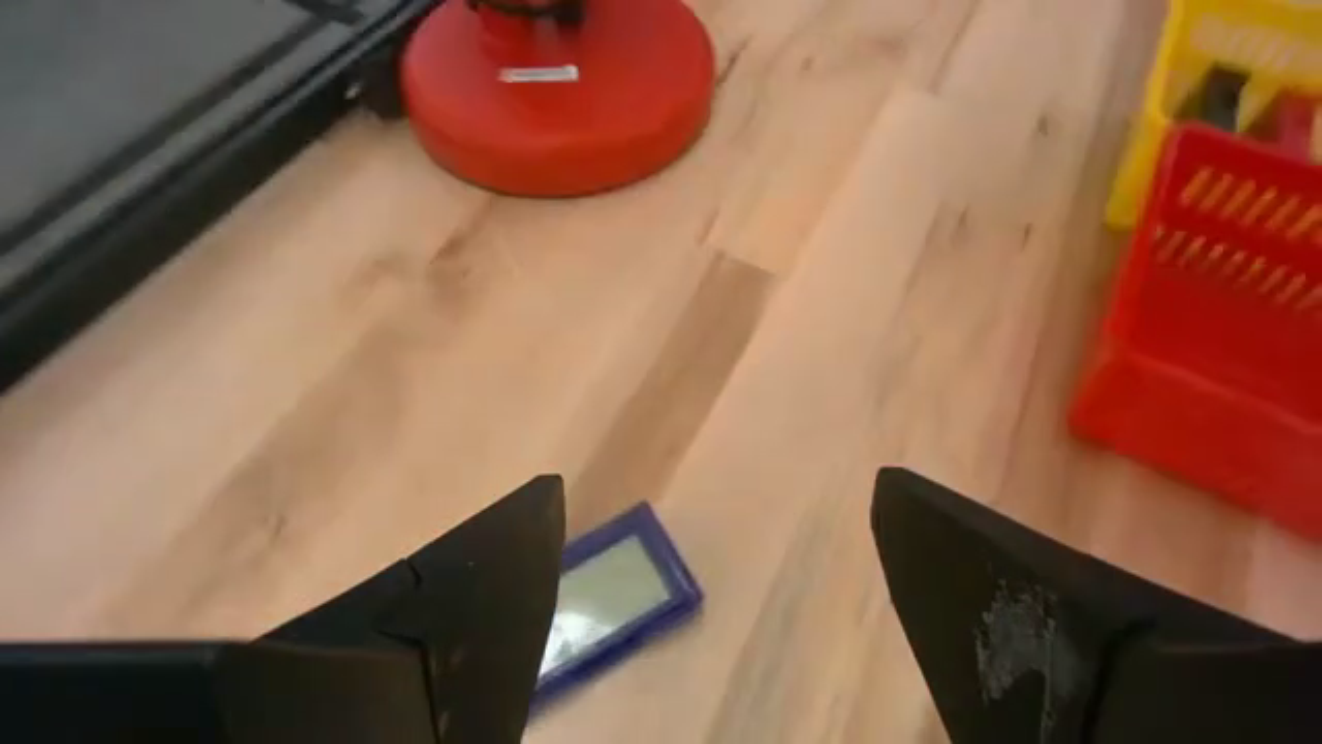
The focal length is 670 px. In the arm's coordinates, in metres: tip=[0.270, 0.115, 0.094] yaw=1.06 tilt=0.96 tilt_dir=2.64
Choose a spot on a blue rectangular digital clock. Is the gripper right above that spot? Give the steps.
Blue rectangular digital clock: pixel (631, 592)
Spot straight below the gripper: (702, 648)
Offset right in the picture: about -0.021 m
Offset up in the picture: about 0.012 m
Picture right, in the arm's axes = (cos(yaw), sin(yaw)) = (cos(1.06), sin(1.06)) = (0.489, 0.872)
Picture up, in the arm's axes = (-sin(yaw), cos(yaw)) = (-0.872, 0.489)
Move = offset right * picture right + offset up * picture up = -0.021 * (0.489, 0.872) + 0.012 * (-0.872, 0.489) = (-0.021, -0.012) m
New position = tip + move = (0.270, 0.115) + (-0.021, -0.012) = (0.249, 0.103) m
Distance to move = sqrt((-0.021)^2 + (-0.012)^2) = 0.024 m
Lined up (within 0.02 m)? 0.024 >= 0.02, so no
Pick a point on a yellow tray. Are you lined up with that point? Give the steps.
Yellow tray: pixel (1254, 38)
Spot straight below the gripper: (702, 648)
Offset right in the picture: about 0.243 m
Offset up in the picture: about 0.238 m
Picture right, in the arm's axes = (cos(yaw), sin(yaw)) = (cos(1.06), sin(1.06)) = (0.489, 0.872)
Picture up, in the arm's axes = (-sin(yaw), cos(yaw)) = (-0.872, 0.489)
Move = offset right * picture right + offset up * picture up = 0.243 * (0.489, 0.872) + 0.238 * (-0.872, 0.489) = (-0.089, 0.328) m
New position = tip + move = (0.270, 0.115) + (-0.089, 0.328) = (0.181, 0.443) m
Distance to move = sqrt((-0.089)^2 + 0.328^2) = 0.340 m
Lined up (within 0.02 m)? 0.340 >= 0.02, so no
